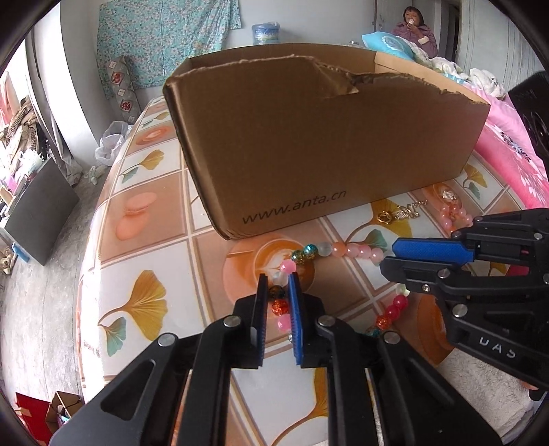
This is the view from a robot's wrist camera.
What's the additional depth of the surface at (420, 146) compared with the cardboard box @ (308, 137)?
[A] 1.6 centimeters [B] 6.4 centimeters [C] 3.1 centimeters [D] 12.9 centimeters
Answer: [C] 3.1 centimeters
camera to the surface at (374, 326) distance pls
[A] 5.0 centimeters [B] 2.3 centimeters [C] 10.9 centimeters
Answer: [C] 10.9 centimeters
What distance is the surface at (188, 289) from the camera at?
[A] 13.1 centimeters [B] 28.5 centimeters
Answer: [A] 13.1 centimeters
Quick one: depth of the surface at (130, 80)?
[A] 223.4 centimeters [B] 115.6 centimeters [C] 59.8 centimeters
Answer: [B] 115.6 centimeters
